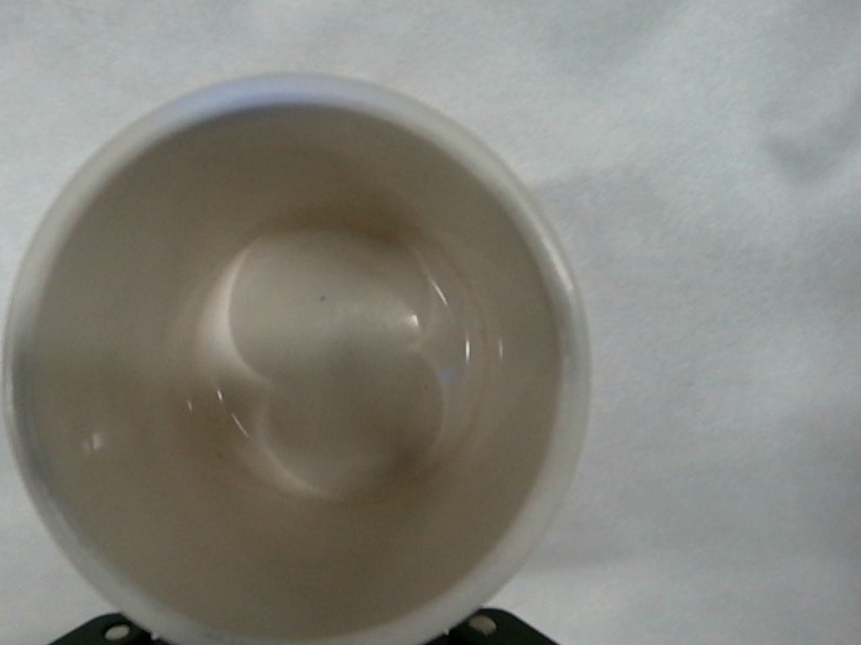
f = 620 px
### Along the viewing direction, how far away is the white mug located at (298, 358)?
1) 4.3 in 2) 7.2 in
2

### Find the depth of the white cloth located at (673, 103).
1) 27.3 in 2) 7.4 in 3) 3.8 in 4) 14.2 in
2

### How wide is the white mug located at (298, 358) where the fingers would close on it?
1) 6.5 in 2) 15.9 in 3) 4.1 in 4) 10.1 in
3

### Estimate the distance that separates the white mug located at (298, 358) and the white cloth located at (673, 103).
1) 1.9 in 2) 5.5 in 3) 1.1 in 4) 3.2 in
2

